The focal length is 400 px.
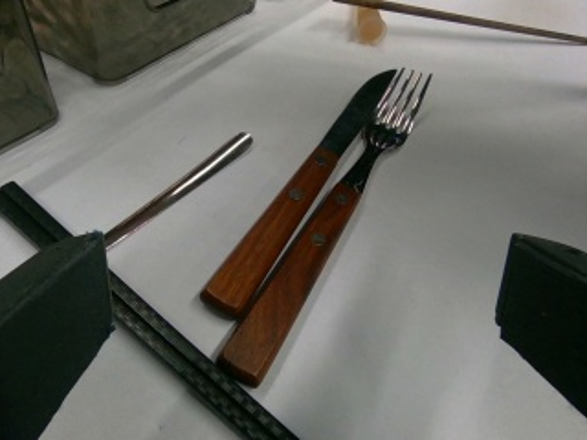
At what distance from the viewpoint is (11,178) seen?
0.16m

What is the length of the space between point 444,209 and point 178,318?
0.14 m

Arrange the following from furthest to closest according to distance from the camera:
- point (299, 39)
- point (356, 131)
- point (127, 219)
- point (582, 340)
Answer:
1. point (299, 39)
2. point (356, 131)
3. point (127, 219)
4. point (582, 340)

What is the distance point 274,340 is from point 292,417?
0.080 feet

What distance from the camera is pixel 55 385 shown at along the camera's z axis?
67 mm

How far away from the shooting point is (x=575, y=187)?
0.23 m

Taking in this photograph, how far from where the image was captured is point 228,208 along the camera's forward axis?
176 mm

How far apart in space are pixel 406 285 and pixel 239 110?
0.421 ft

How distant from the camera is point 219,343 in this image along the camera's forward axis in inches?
5.40

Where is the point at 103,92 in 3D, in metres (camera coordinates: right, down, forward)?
(-0.103, -0.069, 0.210)

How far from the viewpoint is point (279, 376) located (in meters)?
0.13

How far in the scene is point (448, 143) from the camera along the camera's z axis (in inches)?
9.26

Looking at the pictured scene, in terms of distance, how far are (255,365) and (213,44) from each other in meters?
0.21

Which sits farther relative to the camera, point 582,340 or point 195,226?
point 195,226

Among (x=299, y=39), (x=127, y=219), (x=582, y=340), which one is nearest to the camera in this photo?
(x=582, y=340)

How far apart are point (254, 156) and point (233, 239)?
5.3 cm

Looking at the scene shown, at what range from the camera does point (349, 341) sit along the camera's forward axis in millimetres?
147

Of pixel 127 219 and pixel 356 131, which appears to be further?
pixel 356 131

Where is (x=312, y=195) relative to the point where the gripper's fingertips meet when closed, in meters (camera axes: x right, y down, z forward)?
(0.006, -0.018, 0.064)

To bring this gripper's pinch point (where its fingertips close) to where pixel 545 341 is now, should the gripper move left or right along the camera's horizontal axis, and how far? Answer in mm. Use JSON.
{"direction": "right", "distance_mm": 43}

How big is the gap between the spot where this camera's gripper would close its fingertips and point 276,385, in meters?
0.05

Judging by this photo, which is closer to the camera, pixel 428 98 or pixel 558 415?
pixel 558 415

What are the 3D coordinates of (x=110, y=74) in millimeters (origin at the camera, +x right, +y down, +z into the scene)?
(-100, -80, 211)

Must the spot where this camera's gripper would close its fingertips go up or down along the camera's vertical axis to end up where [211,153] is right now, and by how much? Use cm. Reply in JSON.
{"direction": "up", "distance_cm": 4.1}

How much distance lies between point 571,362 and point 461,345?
0.294ft

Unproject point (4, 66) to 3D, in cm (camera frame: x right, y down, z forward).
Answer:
(-11.8, -6.3, 15.4)

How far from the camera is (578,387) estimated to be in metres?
0.07
